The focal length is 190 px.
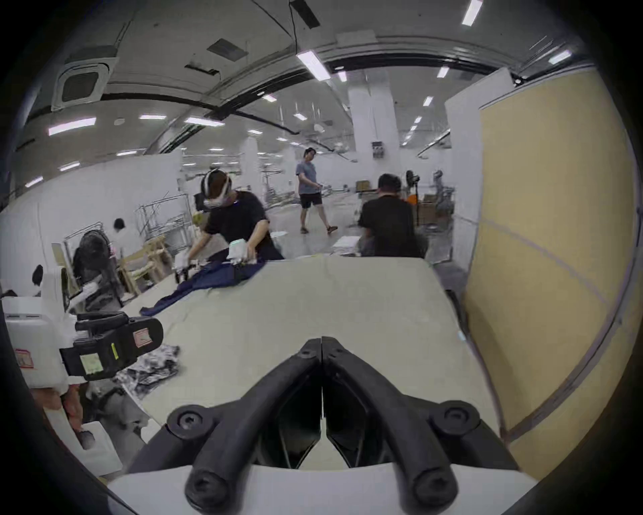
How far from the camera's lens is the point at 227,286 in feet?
3.431

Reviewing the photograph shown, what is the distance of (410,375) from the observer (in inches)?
16.41

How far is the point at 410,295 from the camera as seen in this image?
0.761 metres

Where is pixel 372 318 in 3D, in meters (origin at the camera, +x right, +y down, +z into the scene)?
(0.187, 0.224, 0.665)

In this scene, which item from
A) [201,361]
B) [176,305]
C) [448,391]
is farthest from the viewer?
[176,305]

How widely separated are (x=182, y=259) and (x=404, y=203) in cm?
175.5

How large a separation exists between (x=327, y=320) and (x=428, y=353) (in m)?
0.378

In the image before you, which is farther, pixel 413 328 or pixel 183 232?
pixel 183 232

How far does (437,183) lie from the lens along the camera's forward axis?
3.276 meters

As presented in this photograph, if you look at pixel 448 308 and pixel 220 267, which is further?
pixel 220 267

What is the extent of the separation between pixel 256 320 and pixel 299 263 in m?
0.548

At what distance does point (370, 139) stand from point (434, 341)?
4.399m

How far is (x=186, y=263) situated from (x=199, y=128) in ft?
19.115

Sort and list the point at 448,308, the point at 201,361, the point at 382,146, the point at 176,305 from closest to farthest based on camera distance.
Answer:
1. the point at 201,361
2. the point at 448,308
3. the point at 176,305
4. the point at 382,146

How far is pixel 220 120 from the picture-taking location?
401.3cm

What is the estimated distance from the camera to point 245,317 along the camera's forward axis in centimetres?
75.7

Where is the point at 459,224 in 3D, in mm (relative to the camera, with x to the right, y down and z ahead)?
(1413, -347, 1605)

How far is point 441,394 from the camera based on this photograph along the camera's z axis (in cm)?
33.2

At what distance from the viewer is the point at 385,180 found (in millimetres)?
1444

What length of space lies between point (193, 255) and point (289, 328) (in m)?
1.110

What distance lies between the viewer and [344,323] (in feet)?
2.178

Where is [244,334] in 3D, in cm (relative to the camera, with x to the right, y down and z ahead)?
(-29.8, 29.2, 65.7)

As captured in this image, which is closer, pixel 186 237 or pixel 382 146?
pixel 382 146
